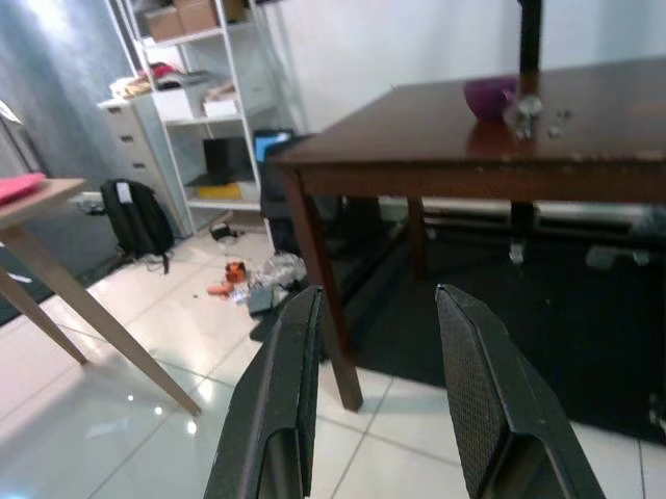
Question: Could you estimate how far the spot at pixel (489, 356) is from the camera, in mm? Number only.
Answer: 77

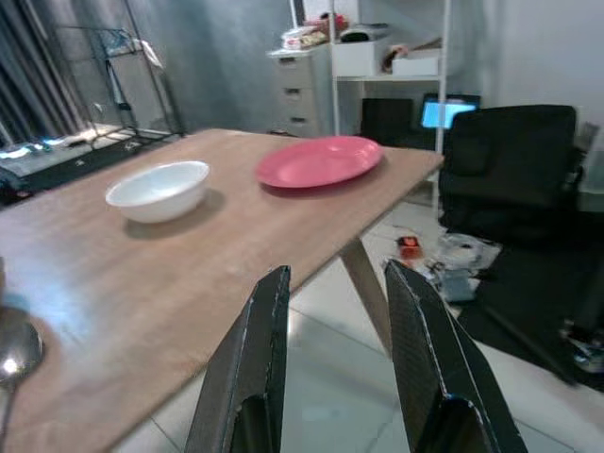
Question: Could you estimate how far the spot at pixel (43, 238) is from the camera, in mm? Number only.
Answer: 585

